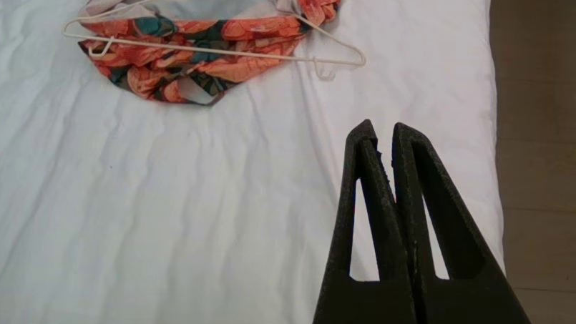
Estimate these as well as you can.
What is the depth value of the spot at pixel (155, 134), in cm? About 63.3 centimetres.
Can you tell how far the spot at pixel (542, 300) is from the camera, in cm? About 99.4 centimetres.
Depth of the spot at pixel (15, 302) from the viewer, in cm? About 55.7 centimetres.
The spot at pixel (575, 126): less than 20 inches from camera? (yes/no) No.
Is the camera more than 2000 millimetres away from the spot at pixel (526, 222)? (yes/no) No.
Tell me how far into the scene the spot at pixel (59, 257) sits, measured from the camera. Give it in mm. About 573 millimetres.
